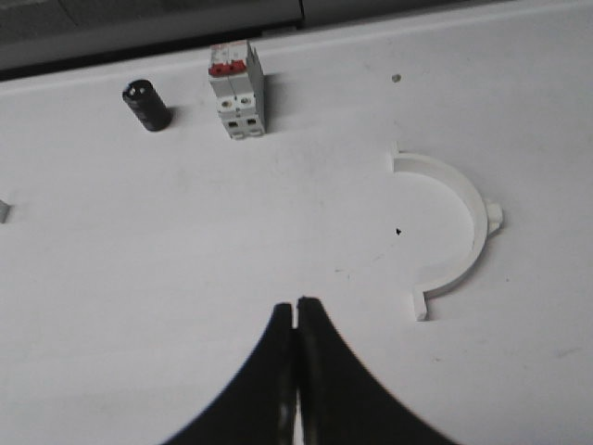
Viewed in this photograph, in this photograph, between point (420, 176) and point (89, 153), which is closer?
point (420, 176)

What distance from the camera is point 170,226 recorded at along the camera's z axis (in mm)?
406

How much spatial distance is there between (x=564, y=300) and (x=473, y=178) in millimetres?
114

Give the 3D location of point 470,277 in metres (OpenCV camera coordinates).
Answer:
(0.132, 0.049, 0.341)

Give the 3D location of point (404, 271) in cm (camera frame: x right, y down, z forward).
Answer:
(8.6, 4.6, 35.3)

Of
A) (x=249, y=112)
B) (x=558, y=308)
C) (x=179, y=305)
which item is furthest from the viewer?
(x=249, y=112)

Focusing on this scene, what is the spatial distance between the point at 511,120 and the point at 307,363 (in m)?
0.380

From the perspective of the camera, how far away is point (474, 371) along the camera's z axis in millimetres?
311

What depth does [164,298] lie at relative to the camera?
37.5 centimetres

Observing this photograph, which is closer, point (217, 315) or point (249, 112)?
point (217, 315)

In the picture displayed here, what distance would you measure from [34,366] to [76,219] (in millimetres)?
131

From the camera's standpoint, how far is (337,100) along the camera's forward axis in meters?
0.443

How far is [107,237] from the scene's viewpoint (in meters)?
0.412

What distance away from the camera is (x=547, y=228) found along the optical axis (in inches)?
13.77

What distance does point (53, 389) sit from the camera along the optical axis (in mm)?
353

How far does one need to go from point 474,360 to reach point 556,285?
0.082m

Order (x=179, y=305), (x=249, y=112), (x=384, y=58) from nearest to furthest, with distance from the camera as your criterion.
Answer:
1. (x=179, y=305)
2. (x=249, y=112)
3. (x=384, y=58)

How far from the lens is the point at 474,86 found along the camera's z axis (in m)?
0.423

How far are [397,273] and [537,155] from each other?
15.6cm

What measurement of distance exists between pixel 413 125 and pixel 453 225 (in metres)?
0.104

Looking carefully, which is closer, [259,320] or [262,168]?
[259,320]

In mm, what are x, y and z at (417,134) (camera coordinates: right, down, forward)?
(111, -69, 409)

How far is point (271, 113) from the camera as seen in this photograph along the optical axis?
17.68 inches
